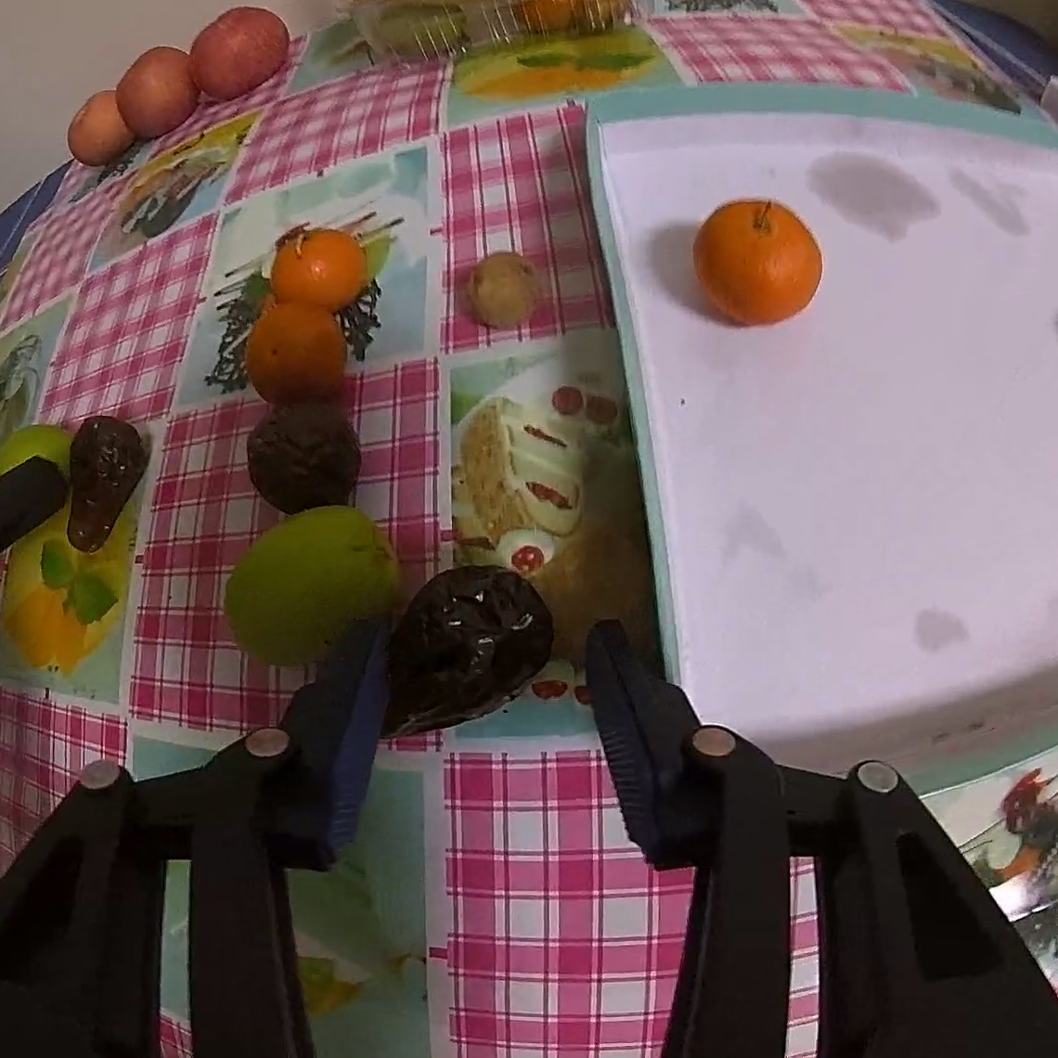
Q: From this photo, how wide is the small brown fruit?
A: 0.025m.
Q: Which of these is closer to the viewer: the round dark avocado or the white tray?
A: The white tray.
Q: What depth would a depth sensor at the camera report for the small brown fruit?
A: 0.170m.
